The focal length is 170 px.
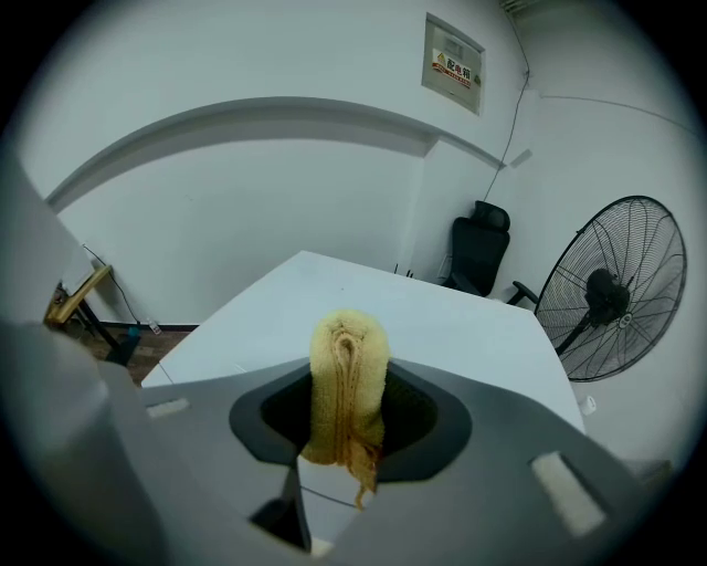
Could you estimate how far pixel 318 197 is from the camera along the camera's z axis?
2.913ft

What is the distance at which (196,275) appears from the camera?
3.007 feet

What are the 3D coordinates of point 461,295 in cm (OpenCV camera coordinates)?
(17.6, 2.8, 24.4)

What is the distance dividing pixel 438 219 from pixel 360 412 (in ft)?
3.96

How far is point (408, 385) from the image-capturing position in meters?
0.07

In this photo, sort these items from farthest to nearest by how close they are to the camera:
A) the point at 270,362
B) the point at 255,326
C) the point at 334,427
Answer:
the point at 255,326
the point at 270,362
the point at 334,427

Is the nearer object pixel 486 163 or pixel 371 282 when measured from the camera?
pixel 371 282

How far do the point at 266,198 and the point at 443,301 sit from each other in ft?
3.19

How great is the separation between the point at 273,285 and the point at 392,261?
111.5cm

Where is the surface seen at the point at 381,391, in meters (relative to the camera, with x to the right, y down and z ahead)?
(0.015, 0.059, 0.077)

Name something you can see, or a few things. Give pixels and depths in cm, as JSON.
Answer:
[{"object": "cloth", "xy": [348, 381], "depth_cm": 7.6}]

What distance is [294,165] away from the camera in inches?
29.96

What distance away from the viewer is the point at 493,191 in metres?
0.94

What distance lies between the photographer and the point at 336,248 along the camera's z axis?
3.562 ft

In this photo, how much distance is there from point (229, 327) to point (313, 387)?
0.447 feet

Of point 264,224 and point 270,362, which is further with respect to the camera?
point 264,224

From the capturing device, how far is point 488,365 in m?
0.14

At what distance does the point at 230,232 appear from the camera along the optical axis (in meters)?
0.85
